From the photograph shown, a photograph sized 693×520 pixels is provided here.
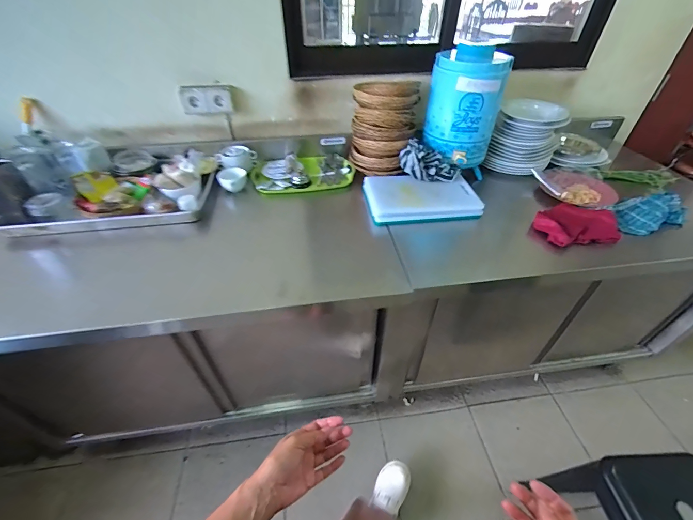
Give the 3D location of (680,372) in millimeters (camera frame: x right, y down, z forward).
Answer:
(1517, 513, 1427)

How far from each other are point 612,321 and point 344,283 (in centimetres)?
102.0

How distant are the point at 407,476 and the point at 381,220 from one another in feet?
2.883

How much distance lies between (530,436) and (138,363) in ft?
5.635

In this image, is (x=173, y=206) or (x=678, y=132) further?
(x=678, y=132)

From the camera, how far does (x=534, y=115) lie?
1.100 metres

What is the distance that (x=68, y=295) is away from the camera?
1.124 metres

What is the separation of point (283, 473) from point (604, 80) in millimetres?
1727

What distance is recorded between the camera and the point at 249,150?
3.800 ft

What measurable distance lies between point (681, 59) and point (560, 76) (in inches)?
18.35

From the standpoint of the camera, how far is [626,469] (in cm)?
82.3

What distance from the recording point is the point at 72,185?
994mm

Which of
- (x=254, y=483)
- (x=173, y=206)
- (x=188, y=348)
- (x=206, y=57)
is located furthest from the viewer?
(x=206, y=57)

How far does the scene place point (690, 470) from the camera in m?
0.787

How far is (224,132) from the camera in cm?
116.5

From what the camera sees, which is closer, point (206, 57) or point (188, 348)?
point (188, 348)

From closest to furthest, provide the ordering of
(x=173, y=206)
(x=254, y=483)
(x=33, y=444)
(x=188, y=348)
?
(x=254, y=483) < (x=188, y=348) < (x=173, y=206) < (x=33, y=444)

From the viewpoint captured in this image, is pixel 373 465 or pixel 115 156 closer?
pixel 115 156

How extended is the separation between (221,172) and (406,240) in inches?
26.59

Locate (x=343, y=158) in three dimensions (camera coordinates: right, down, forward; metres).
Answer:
(-0.011, -0.406, 1.262)

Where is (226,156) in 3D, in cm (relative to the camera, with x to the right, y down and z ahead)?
(-43.6, -37.6, 114.6)

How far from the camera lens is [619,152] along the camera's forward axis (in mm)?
1439

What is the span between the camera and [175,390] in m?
1.633
